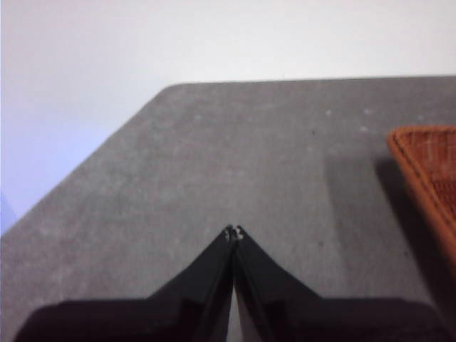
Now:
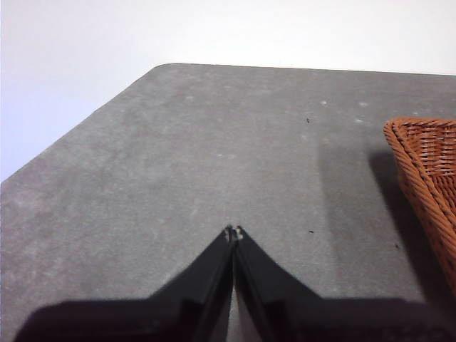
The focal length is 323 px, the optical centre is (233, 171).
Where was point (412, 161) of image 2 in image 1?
[414, 170]
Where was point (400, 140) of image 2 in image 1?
[402, 150]
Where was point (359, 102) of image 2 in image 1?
[363, 110]
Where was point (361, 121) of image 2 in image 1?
[366, 129]
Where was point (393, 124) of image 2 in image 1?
[395, 134]
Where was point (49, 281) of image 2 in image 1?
hidden
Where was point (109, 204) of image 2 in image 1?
[127, 227]
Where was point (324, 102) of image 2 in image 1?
[329, 113]
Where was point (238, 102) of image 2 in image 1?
[244, 118]
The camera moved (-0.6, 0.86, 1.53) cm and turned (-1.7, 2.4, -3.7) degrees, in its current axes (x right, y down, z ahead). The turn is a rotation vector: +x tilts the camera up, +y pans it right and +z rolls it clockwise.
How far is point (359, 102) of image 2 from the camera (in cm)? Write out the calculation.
In image 1: (363, 110)
Lens distortion: small
Without the rotation = (363, 110) rotated by (1.7, -2.4, 3.7) degrees = (352, 109)
Parallax in x = 352 − 359 = -7 px, too small to triangulate
Depth ≈ 56.4 cm
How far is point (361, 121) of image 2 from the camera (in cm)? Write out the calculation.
In image 1: (366, 129)
Lens distortion: small
Without the rotation = (366, 129) rotated by (1.7, -2.4, 3.7) degrees = (354, 128)
Parallax in x = 354 − 361 = -7 px, too small to triangulate
Depth ≈ 50.3 cm
